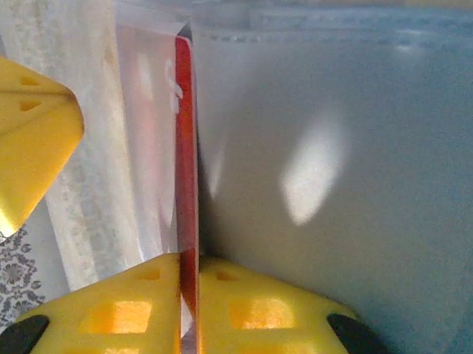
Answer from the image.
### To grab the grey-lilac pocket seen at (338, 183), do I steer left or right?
right

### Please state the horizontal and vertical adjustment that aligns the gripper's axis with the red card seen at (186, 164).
left by 1 mm, then up by 24 mm

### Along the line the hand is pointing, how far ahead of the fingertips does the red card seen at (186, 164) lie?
~12 mm

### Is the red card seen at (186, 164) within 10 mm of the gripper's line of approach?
no

